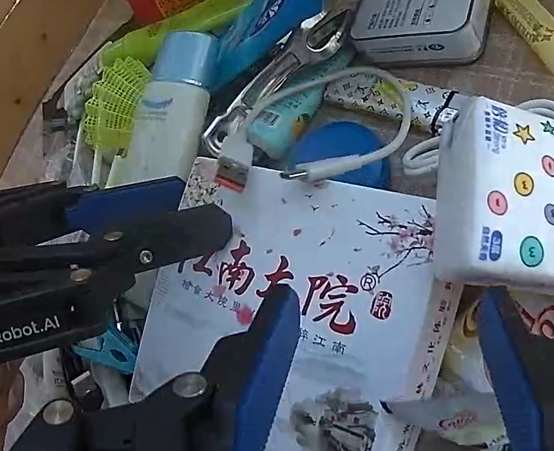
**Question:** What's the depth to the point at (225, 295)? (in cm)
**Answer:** 17.9 centimeters from the camera.

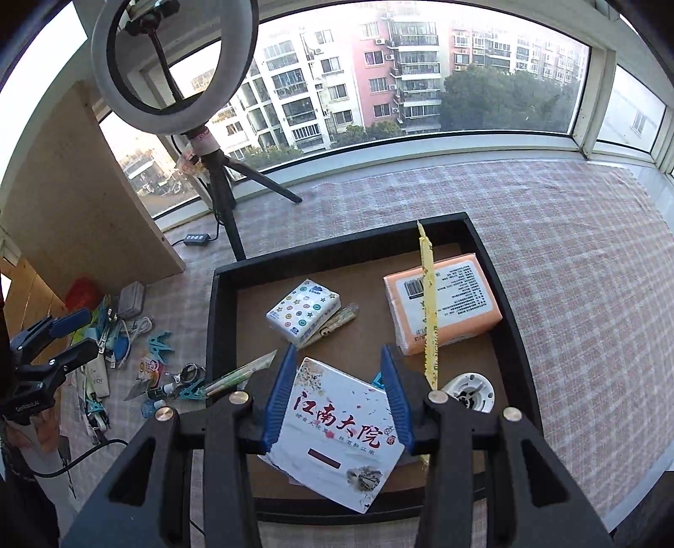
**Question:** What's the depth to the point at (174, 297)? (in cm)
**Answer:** 39.4 centimeters from the camera.

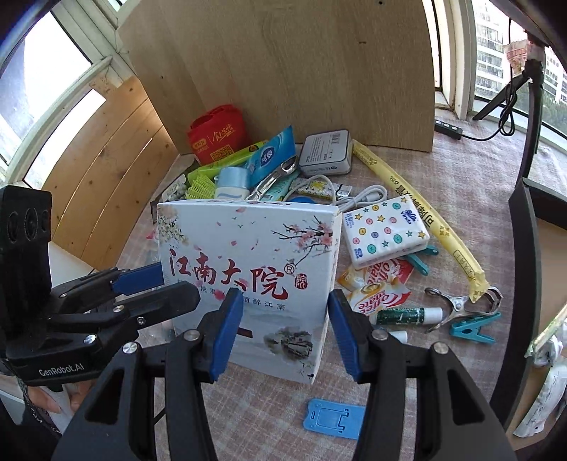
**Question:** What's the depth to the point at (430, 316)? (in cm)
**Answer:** 14.8 centimeters from the camera.

